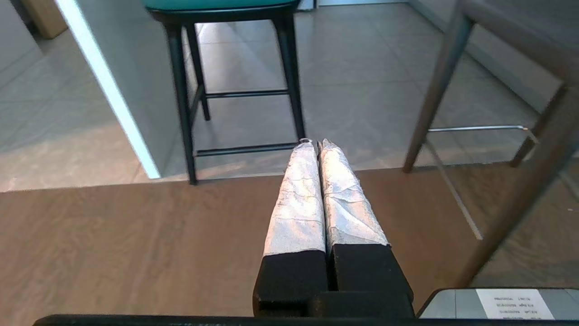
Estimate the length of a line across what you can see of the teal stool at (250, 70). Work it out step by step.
Physical size ≈ 34.1 cm
Endpoints: (175, 90), (297, 58)
Size in the image = √((297 − 175)² + (90 − 58)²) = 126 px
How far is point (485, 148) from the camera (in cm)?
110.8
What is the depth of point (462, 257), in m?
0.807
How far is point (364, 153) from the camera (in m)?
1.105
